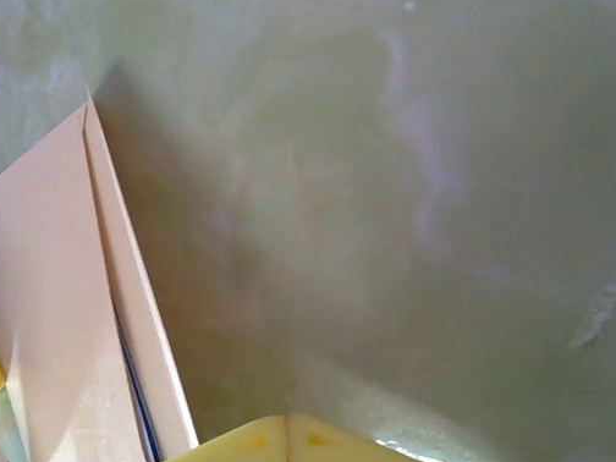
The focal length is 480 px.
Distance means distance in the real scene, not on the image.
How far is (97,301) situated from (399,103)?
0.116m

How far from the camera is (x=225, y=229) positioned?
12.1 cm

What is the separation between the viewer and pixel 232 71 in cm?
11.4

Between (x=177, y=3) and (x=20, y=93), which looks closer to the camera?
(x=177, y=3)

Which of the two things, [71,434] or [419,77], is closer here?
[419,77]

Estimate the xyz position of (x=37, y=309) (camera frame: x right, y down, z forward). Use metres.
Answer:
(-0.105, 0.031, 0.177)

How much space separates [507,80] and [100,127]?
0.114 metres

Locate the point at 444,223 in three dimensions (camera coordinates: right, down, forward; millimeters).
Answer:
(26, -1, 91)

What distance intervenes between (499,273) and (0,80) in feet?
0.600

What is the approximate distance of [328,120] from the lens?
0.102m

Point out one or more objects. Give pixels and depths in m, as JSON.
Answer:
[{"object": "letter", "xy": [133, 392], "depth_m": 0.148}, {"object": "envelope", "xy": [55, 324], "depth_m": 0.170}]

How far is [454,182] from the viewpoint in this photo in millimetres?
90

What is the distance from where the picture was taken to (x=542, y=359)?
85mm

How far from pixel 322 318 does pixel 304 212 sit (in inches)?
0.96

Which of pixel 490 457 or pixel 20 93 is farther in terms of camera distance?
pixel 20 93

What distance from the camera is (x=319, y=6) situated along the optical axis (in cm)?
10.0

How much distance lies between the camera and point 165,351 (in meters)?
0.139

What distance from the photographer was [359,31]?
9.6cm
